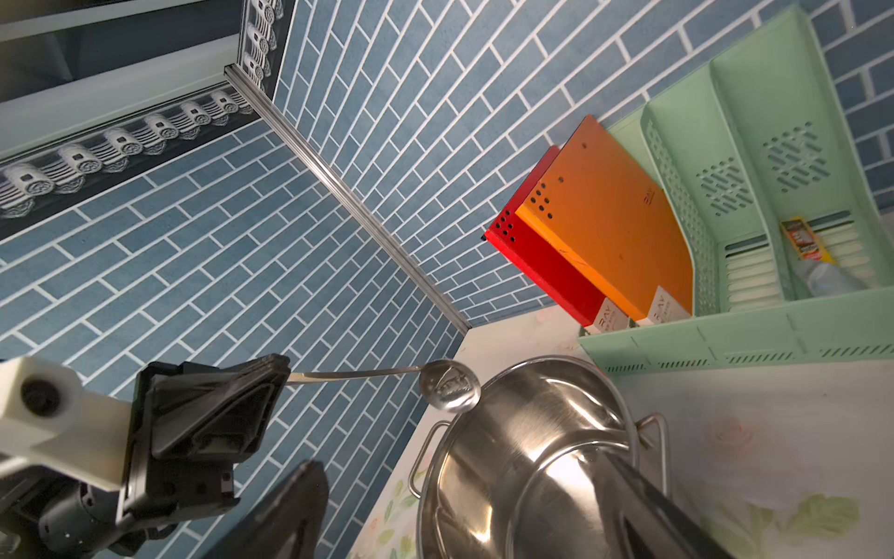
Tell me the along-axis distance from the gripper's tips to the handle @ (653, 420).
12.8 cm
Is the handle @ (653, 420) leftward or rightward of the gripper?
Right
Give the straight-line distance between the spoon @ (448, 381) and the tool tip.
25.5 cm
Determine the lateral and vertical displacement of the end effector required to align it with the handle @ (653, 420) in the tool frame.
16.7 cm right, 11.9 cm down
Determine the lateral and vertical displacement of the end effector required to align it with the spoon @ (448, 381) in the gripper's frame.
0.5 cm left, 15.0 cm down
